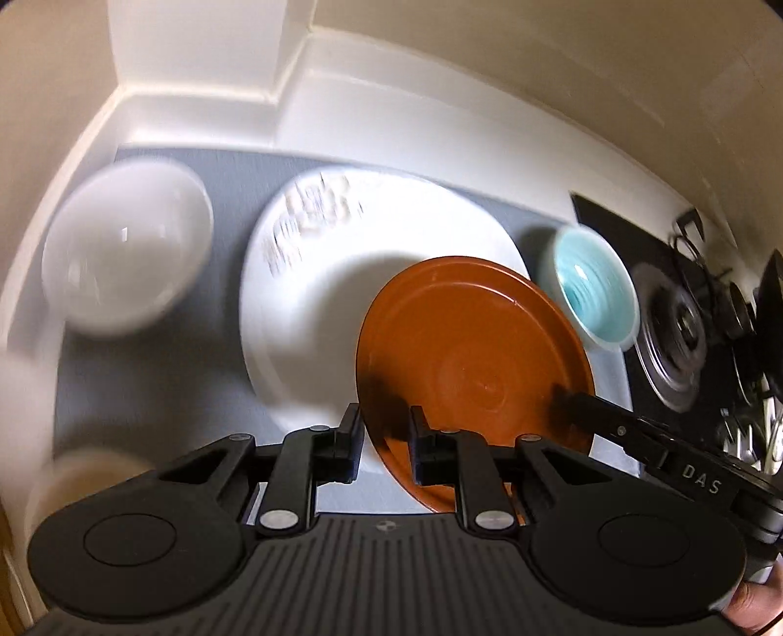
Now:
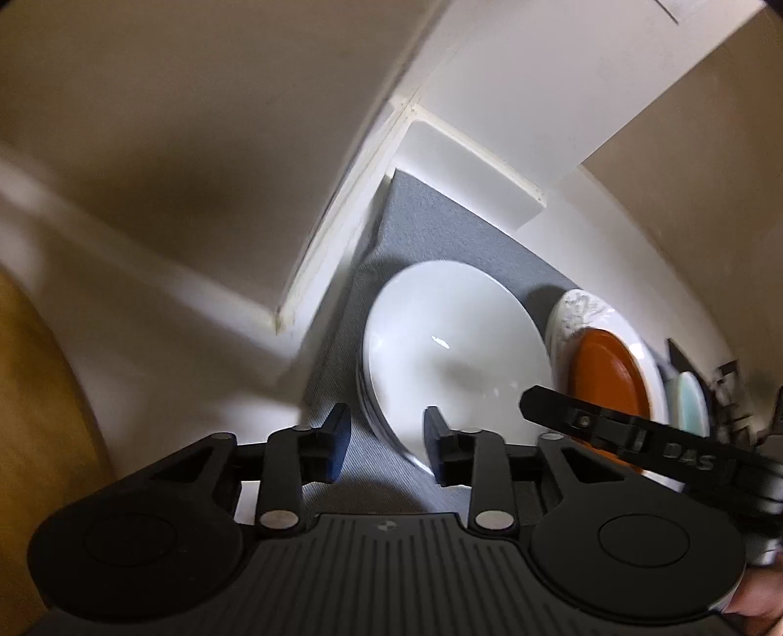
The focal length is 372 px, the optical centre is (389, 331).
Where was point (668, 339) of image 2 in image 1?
[572, 192]
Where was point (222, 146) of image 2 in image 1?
out of view
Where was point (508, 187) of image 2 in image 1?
[235, 103]
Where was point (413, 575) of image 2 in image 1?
on the gripper
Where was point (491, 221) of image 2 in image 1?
[238, 142]
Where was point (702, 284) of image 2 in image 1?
[601, 120]
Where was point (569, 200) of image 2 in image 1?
[374, 78]
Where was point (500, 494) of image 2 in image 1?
on the gripper
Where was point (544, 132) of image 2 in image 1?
[233, 36]
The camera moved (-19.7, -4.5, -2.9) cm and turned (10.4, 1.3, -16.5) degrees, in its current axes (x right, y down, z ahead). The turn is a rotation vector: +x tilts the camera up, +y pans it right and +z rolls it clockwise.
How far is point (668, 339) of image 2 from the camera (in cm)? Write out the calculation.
In image 1: (572, 192)
Lens distortion: too large to triangulate
Depth by eye ~ 47.7 cm
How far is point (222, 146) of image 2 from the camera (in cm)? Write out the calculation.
In image 1: out of view, so can't triangulate
Depth by eye ~ 10.3 cm
